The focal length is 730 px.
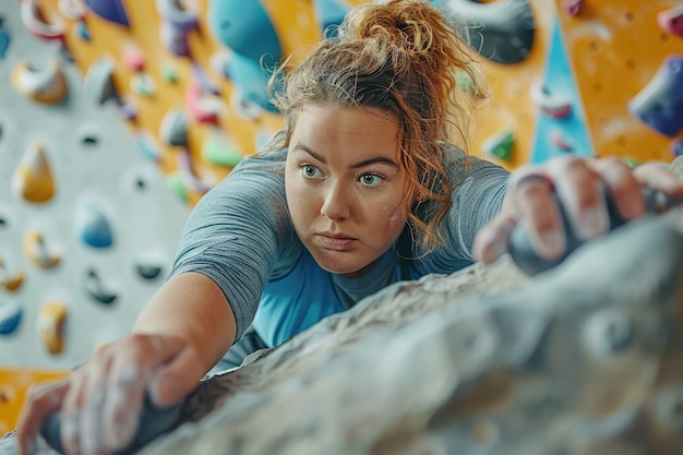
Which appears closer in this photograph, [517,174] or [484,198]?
[517,174]

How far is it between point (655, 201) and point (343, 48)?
1.31ft

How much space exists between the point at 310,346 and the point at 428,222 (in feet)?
1.04

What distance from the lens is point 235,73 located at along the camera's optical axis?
136 cm

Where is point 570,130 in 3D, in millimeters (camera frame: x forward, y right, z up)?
(1129, 355, 151)

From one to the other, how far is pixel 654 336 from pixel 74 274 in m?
1.51

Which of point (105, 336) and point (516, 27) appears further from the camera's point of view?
point (105, 336)

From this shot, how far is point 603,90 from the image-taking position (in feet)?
3.59

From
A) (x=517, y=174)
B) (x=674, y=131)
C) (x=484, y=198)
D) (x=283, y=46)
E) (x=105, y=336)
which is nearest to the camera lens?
(x=517, y=174)

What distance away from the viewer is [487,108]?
3.87 ft

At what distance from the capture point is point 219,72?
4.53ft

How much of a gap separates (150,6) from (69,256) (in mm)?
567

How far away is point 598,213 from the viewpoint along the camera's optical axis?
0.95 feet

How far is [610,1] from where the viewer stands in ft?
3.48

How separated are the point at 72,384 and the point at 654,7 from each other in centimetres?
99

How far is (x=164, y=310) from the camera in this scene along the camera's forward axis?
383mm

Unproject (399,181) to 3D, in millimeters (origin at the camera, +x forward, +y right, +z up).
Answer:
(638, 51, 40)

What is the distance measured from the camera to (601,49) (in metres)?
1.08

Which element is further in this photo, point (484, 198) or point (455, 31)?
point (455, 31)

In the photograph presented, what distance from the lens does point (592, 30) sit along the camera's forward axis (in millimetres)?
1085

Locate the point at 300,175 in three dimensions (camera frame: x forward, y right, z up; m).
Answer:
(0.61, -0.03, 0.04)

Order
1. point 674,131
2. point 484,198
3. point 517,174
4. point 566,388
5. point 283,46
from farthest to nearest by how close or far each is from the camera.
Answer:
point 283,46
point 674,131
point 484,198
point 517,174
point 566,388

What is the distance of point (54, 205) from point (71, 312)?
238 millimetres
